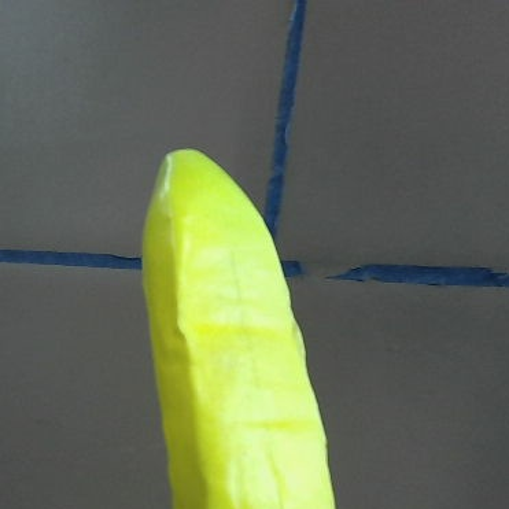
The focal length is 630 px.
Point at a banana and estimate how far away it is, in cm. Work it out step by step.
Position in the image: (253, 494)
Edges: (163, 416), (314, 397)
Apparent size = √((314 - 163)² + (416 - 397)²) = 152 px
Real size ≈ 3.4 cm
Depth = focal length × real size / apparent size = 630 × 3.4 / 152 = 14.1 cm
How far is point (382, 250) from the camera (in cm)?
35.1
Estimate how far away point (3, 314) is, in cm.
46.7
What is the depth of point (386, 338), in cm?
34.0
